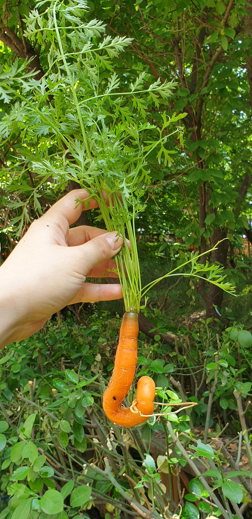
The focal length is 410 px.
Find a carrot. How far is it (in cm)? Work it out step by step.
Position in the image: (127, 379)
Edge pixels: (128, 312), (128, 426)
Apparent size = 426 - 312 = 114 px
Physical size: about 11.0 cm
Depth = focal length * physical size / apparent size = 410 * 11.0 / 114 = 39.6 cm
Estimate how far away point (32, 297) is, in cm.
35.8
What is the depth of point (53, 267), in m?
0.359
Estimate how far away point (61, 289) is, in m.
0.368
